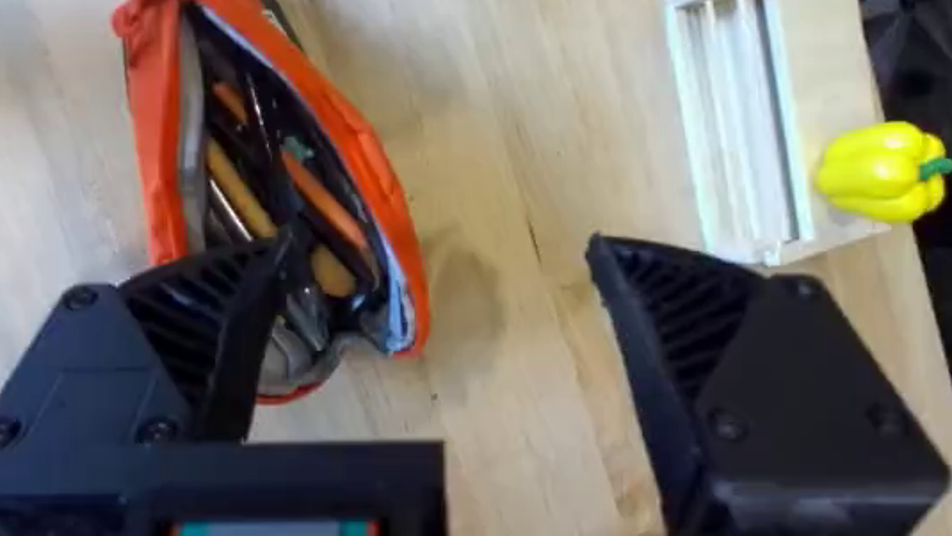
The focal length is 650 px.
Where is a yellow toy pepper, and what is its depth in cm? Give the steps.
Location: (881, 173)
Endpoints: (869, 218), (901, 121)
Size in the image = sqrt((901 - 869)^2 + (218 - 121)^2) = 102 px
Real size: about 5.9 cm
Depth = focal length * real size / size in the image = 650 * 5.9 / 102 = 37.6 cm
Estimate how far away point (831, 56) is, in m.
0.433
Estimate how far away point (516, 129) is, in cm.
41.9
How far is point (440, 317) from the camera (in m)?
0.399
